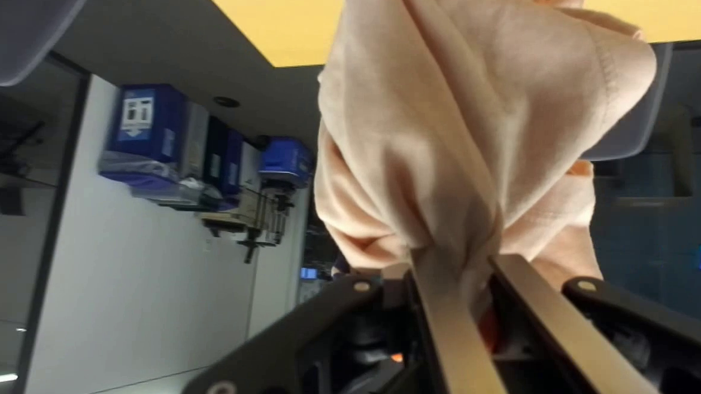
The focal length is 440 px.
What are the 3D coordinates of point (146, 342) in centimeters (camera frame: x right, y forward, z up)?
(-180.0, 394.7, -128.6)

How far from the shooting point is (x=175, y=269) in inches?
167.53

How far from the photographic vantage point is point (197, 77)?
11.225 feet

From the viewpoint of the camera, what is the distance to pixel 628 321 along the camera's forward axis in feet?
0.357

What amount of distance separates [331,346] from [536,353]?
0.046 m

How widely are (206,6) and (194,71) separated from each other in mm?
905

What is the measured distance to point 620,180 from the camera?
10.625 ft

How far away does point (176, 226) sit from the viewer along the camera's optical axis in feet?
14.064

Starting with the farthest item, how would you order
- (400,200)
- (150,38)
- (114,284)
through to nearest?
(114,284) → (150,38) → (400,200)

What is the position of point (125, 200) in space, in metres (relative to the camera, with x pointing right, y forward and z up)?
(-1.919, 3.817, -0.030)

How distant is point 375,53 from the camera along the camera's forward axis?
0.429 feet

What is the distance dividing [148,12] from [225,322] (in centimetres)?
330.5

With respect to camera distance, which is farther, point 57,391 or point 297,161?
point 297,161

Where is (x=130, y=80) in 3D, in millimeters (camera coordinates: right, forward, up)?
(-1779, 3621, 949)

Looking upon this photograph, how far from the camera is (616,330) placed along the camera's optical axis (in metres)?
0.110

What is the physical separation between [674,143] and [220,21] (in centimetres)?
307.4

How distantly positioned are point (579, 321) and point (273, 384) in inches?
2.61

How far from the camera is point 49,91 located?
3.859m

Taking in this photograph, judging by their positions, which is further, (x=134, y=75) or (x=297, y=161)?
(x=297, y=161)

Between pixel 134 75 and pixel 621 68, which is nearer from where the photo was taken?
pixel 621 68

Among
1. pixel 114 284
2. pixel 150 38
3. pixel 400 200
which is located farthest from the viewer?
pixel 114 284

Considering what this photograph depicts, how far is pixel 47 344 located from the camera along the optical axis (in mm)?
3247

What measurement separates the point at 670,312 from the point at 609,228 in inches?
152.98
